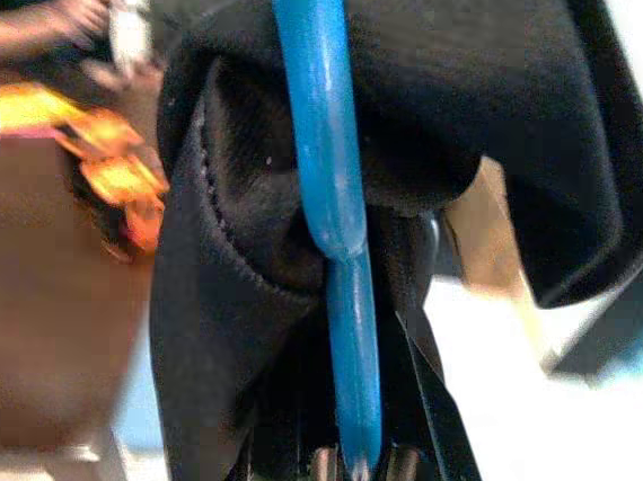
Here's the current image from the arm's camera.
How far is pixel (350,304) from me, looking through this camera (centimetres)? Just the number.
Answer:
6
Pixel (451,183) from pixel (302,322), distance (centimetres)? Just the number.
Answer:
3
Is pixel (264,123) less than 3.5 cm away from where the picture was taken? Write 1 for yes and 0 for no.
Answer:
0
Depth of pixel (449,459) from the viewer (centimetres)? Just the number.
Answer:
6
Tell me how far into the scene pixel (449,134) sits, measured from the camera. Report lengths in centimetres. Just the number.
Answer:
6
Please tell me the depth of pixel (256,426) as seen from the camera. Report lengths in centimetres. Just the number.
Answer:
7
